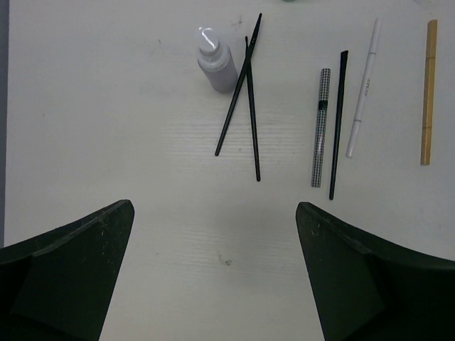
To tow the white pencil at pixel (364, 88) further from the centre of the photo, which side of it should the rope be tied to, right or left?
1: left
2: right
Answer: 2
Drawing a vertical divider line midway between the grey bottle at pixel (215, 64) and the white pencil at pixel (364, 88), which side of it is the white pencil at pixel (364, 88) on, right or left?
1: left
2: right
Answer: 2
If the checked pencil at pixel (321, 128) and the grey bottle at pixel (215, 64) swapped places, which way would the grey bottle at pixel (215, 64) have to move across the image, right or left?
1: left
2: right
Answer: 2
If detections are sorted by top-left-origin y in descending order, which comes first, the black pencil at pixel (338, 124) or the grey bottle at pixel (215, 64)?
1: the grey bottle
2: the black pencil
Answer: 2
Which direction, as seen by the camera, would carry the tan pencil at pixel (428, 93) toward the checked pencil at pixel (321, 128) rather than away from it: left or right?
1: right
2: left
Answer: 2
